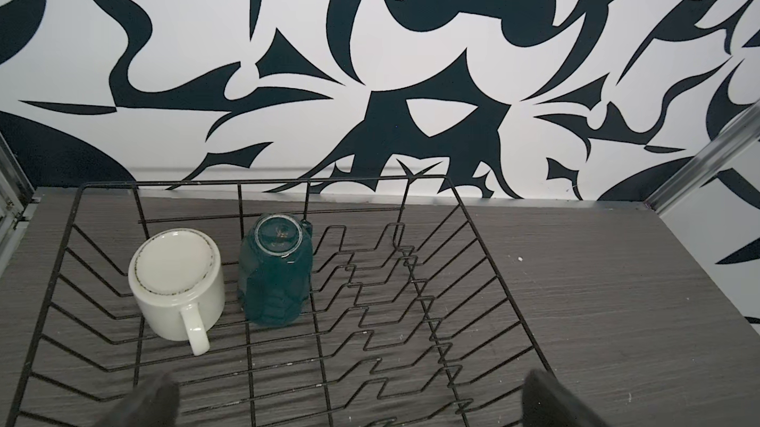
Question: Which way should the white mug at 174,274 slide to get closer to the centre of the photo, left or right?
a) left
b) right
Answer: b)

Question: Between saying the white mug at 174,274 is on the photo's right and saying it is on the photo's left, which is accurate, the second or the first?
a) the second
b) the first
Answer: a)

